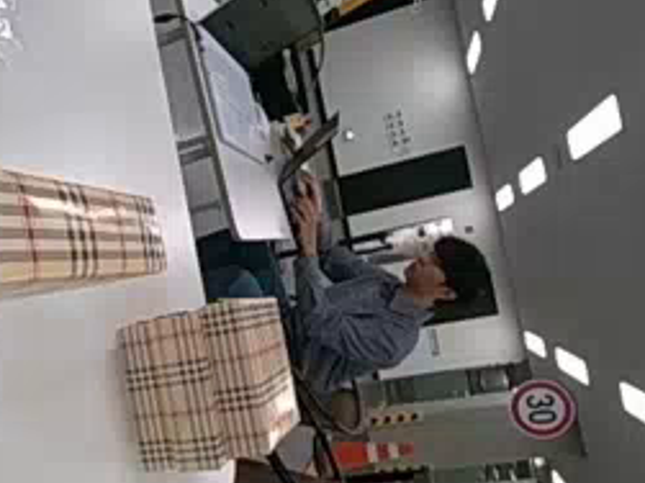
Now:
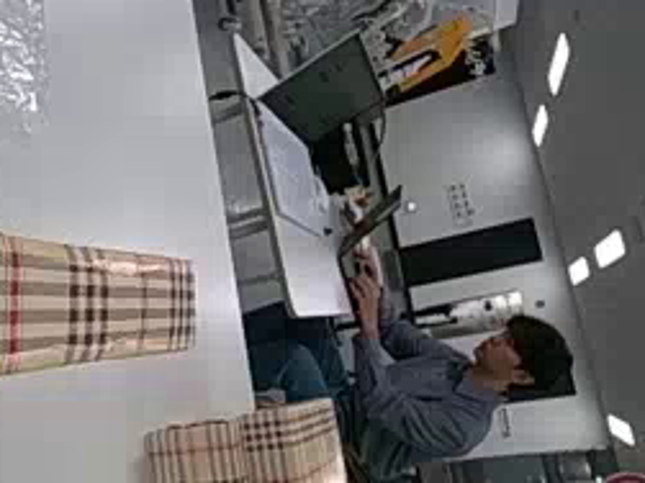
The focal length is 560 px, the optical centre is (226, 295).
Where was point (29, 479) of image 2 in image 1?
[29, 358]
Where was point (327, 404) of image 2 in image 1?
[272, 302]
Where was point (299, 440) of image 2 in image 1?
[250, 325]
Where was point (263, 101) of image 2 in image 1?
[203, 25]
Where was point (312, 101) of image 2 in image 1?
[252, 26]
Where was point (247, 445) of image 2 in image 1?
[207, 331]
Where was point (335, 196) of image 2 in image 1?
[275, 124]
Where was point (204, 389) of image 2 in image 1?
[163, 297]
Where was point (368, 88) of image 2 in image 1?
[306, 14]
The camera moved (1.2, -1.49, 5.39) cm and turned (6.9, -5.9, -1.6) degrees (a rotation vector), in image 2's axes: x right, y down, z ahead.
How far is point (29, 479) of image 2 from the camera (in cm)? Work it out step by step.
Match in image 1: (29, 358)
Lens distortion: small
Corrected for the turn = (29, 358) rotated by (-6.9, 5.9, 1.6) degrees = (86, 420)
Disparity in y = 420 − 479 = -59 px
Pixels from centre = 420 − 295 = 125 px
Depth = (focal length × move down − pixels from centre × move ahead) / disparity = (560 × (-1.49) − 125 × 5.39) / (-59) = (-834.4 − 673.75) / (-59) = -1508.15 / (-59) = 25.6 cm
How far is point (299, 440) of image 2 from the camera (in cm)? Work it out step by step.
Match in image 1: (250, 325)
Lens distortion: small
Corrected for the turn = (250, 325) rotated by (-6.9, 5.9, 1.6) degrees = (307, 396)
Disparity in y = 396 − 440 = -44 px
Pixels from centre = 396 − 295 = 101 px
Depth = (focal length × move down − pixels from centre × move ahead) / disparity = (560 × (-1.49) − 101 × 5.39) / (-44) = (-834.4 − 544.39) / (-44) = -1378.79 / (-44) = 31.3 cm
